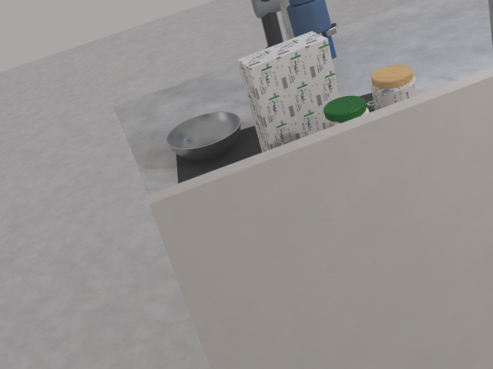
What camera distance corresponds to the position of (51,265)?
2936mm

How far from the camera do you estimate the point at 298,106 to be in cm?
132.3

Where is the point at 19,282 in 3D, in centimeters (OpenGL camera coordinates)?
(-89.1, -38.6, -288.7)

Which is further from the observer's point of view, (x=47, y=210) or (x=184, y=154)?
(x=47, y=210)

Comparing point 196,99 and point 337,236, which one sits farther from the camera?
point 196,99

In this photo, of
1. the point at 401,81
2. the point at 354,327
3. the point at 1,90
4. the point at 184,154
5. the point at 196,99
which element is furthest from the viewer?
the point at 1,90

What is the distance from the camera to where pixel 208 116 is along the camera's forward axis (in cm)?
155.7

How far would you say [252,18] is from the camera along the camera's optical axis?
5.135m

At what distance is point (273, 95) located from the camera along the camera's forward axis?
4.256 ft

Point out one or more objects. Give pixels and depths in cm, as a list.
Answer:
- box [289,88]: 130.3 cm

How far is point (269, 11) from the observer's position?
1.790 meters

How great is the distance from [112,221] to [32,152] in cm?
113.3

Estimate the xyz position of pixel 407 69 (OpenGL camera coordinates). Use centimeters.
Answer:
(29.2, 20.8, -133.0)

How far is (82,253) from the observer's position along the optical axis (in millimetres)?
2960

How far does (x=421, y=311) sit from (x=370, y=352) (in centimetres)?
7.8

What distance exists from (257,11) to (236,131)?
18.17 inches

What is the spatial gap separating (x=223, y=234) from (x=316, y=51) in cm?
63.0

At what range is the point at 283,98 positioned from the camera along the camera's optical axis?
1.306 m
